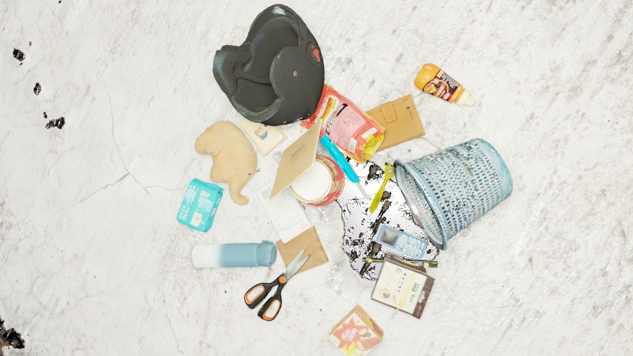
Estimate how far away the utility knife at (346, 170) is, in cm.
112.4
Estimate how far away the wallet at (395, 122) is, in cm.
111.5
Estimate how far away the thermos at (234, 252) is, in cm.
119.2
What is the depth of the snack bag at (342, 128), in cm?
111.7
